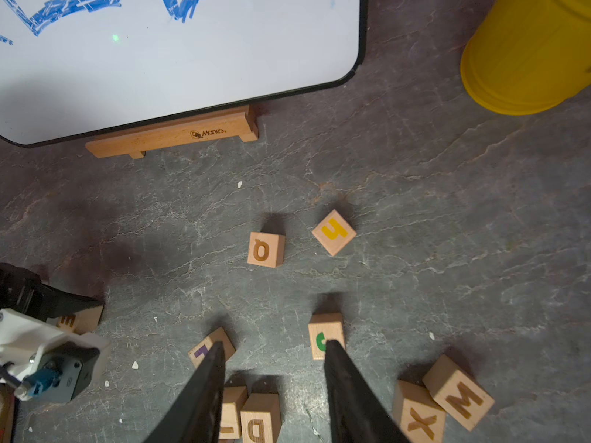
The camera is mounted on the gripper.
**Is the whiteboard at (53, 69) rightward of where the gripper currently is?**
No.

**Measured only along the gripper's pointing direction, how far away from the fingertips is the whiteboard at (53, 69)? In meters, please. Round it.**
0.19 meters.

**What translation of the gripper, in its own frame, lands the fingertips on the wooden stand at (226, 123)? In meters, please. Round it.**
Left 0.05 meters / up 0.06 meters / forward 0.18 meters.

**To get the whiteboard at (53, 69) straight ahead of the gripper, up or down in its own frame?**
Up.

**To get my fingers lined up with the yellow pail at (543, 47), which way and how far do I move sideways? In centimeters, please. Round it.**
Right 17 centimeters.

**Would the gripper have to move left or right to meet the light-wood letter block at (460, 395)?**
Right.

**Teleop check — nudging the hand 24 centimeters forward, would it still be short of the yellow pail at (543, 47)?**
No.

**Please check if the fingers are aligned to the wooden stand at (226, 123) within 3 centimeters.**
No.

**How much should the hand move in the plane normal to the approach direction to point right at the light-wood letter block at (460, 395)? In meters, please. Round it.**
Right 0.14 meters / down 0.11 meters.

